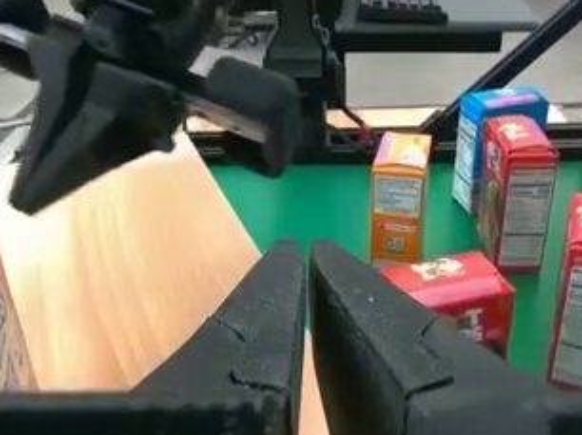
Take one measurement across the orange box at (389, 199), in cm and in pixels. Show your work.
True size ~ 4.2 cm
Endpoints: (371, 198), (424, 202)
Size in the image = sqrt((424 - 371)**2 + (202 - 198)**2) = 53 px
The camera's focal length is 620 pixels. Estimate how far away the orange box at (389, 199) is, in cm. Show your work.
Depth = focal length * true size / size in the image = 620 * 4.2 / 53 = 49.1 cm
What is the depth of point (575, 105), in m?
2.92
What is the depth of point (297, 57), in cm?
69.2
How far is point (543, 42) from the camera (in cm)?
68.2
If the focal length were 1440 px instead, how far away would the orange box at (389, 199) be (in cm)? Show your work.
Depth = focal length * true size / size in the image = 1440 * 4.2 / 53 = 114.1 cm
